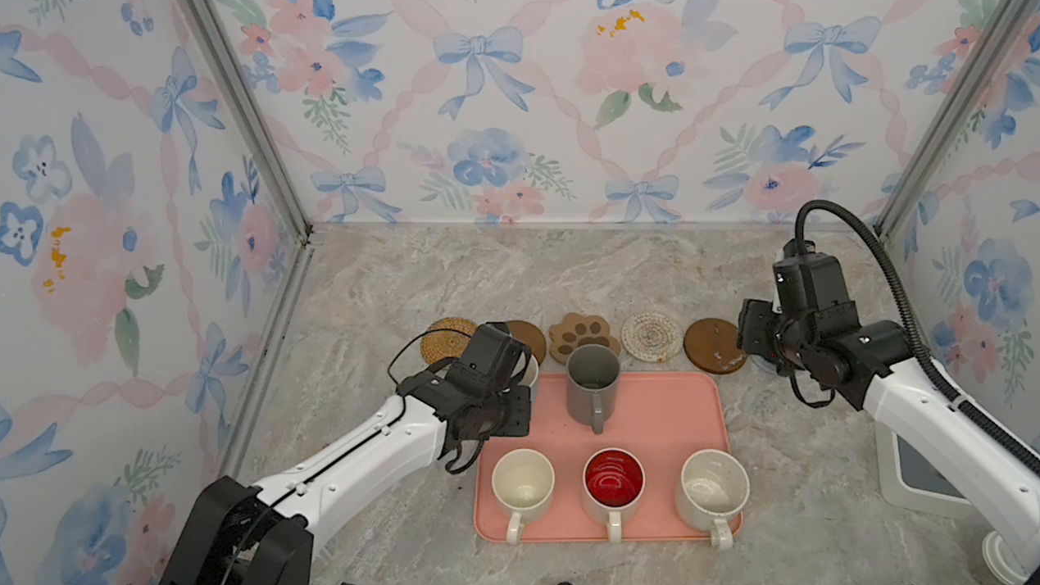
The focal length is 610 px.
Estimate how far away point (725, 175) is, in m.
1.17
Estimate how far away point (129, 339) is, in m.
0.76
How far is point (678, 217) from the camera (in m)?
1.26
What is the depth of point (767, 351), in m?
0.76
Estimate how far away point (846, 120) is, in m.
1.08
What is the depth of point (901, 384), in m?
0.54
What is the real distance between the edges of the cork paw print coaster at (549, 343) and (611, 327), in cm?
11.0
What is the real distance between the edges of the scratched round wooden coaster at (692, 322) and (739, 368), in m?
0.11
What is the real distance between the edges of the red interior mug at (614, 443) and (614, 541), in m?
0.12
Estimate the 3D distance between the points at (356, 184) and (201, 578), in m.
0.86
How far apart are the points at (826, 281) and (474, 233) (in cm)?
74.9
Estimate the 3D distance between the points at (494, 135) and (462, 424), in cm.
64.2
